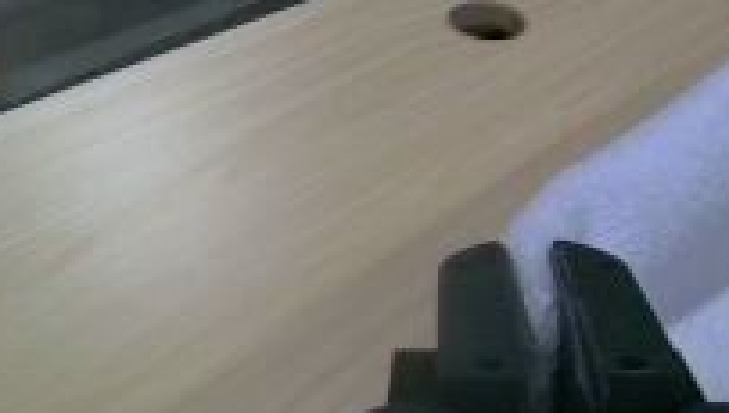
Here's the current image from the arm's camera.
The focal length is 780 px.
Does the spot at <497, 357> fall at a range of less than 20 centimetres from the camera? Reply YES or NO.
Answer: YES.
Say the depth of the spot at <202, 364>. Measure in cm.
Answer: 29.5 centimetres.
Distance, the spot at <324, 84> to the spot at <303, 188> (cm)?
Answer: 8.8 centimetres.
